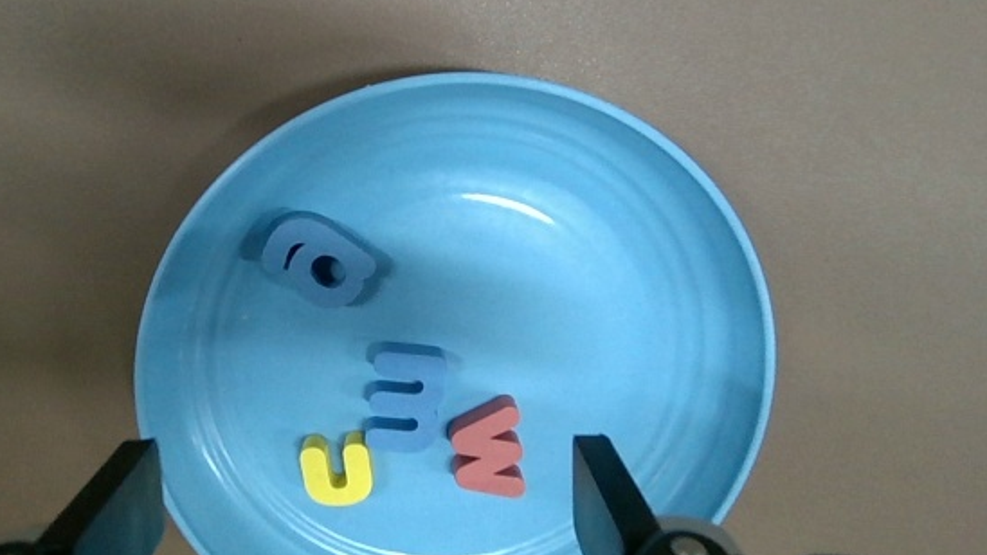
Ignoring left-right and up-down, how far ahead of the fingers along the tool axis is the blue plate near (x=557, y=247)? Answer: I'd say 6.3 centimeters.
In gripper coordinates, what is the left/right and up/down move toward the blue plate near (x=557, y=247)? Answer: Move the gripper 5.7 centimeters right and 3.5 centimeters up.
